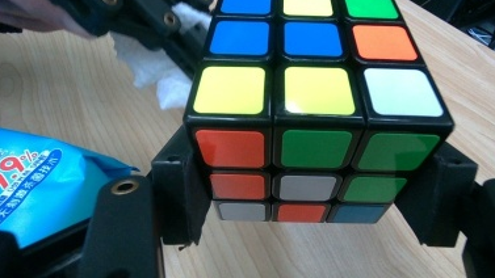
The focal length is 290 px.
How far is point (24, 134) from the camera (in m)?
0.13
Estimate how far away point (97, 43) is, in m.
0.28
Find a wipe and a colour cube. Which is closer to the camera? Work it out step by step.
Wipe: pixel (50, 175), depth ≈ 11.5 cm
Colour cube: pixel (318, 119), depth ≈ 5.3 cm
Comparison: 5.3 < 11.5
Answer: colour cube
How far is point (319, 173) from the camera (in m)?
0.07
